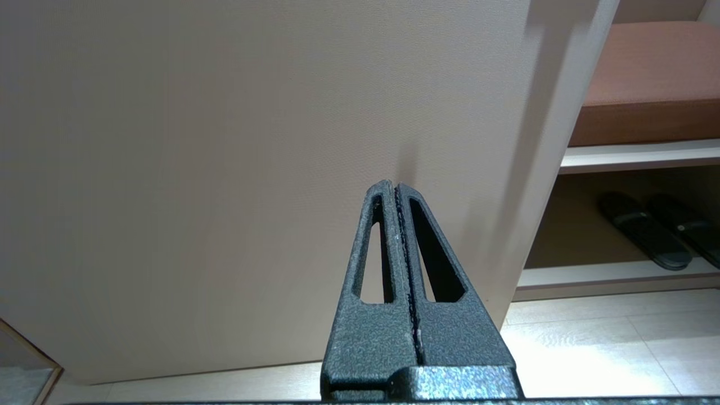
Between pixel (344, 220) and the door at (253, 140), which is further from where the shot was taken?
Pixel (344, 220).
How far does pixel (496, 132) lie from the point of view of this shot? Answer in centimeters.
48.5 cm.
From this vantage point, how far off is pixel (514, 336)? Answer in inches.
33.8 in.
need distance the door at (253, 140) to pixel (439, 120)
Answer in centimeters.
23.6 cm.
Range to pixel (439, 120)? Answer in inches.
18.4 in.
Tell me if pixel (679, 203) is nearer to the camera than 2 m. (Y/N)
Y.
